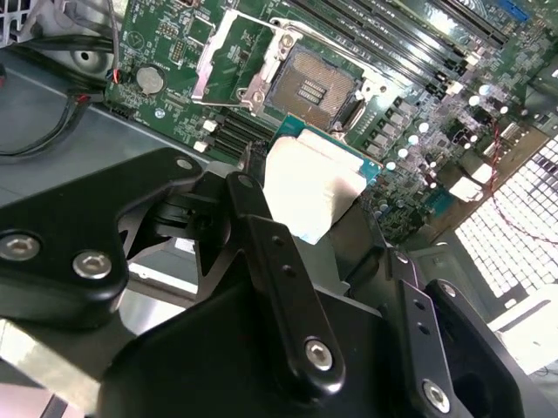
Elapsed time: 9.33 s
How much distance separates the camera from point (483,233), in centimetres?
approx. 27.1 centimetres

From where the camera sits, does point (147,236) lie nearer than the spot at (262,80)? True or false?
true

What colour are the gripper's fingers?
The gripper's fingers are black.

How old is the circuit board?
I can't tell the circuit board's age from this photo.

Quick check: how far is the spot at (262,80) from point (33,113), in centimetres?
approx. 16.1 centimetres

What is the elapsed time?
The elapsed time is 9.33 s.

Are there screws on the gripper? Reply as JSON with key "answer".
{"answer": "yes"}

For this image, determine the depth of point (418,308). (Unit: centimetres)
approx. 9.5 centimetres

